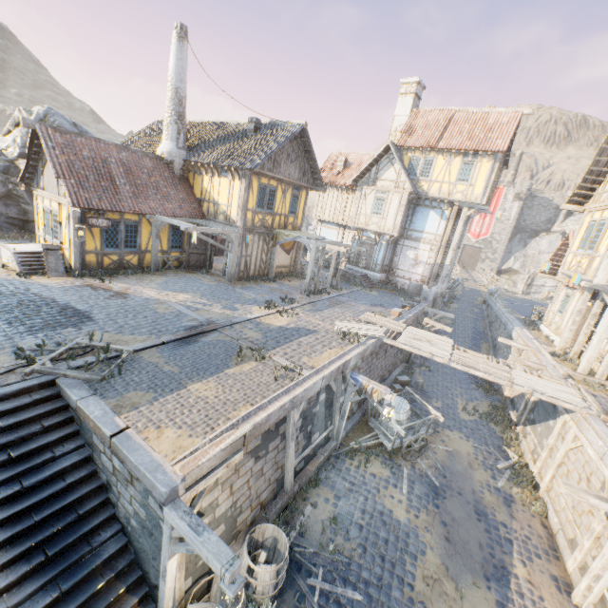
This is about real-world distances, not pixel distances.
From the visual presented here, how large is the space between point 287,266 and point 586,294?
1597cm

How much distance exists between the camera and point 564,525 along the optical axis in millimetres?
9062

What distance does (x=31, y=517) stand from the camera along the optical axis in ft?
17.7

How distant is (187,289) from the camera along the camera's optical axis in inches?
563

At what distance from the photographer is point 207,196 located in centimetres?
1712

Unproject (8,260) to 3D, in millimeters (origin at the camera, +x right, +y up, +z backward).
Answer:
(-12495, 1825, -12836)

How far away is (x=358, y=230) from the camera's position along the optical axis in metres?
22.9

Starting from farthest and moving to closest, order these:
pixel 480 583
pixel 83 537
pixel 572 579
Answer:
1. pixel 572 579
2. pixel 480 583
3. pixel 83 537

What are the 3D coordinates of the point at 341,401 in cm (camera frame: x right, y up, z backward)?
(136, -354, -1105)

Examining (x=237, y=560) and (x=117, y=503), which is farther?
(x=117, y=503)

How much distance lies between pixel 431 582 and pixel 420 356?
14.2 m

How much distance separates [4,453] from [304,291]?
44.3 feet

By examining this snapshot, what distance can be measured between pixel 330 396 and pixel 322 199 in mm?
20559

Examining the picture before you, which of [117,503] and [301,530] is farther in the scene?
[301,530]

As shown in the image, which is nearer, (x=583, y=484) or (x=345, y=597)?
(x=345, y=597)

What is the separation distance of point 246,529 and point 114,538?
2.80m

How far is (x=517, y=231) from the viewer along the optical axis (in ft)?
165

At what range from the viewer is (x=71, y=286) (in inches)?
471

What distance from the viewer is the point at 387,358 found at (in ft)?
49.9

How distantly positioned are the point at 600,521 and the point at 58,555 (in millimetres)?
11231

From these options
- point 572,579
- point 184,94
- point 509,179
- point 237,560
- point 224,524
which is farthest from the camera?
point 509,179

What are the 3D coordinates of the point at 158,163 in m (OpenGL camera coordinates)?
(-7.88, 7.58, -16.44)

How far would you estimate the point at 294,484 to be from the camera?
8742 mm
